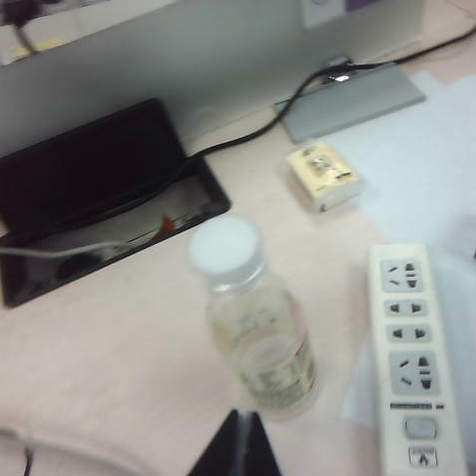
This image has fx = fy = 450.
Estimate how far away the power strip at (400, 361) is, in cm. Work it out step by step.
True size ≈ 5.4 cm
Edges: (375, 364), (447, 358)
Size in the image = sqrt((447 - 375)^2 + (364 - 358)^2) = 72 px
Depth = focal length * true size / size in the image = 450 * 5.4 / 72 = 33.8 cm
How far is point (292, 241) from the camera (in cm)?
47.8
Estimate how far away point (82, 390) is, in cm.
40.7
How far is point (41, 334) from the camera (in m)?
0.450
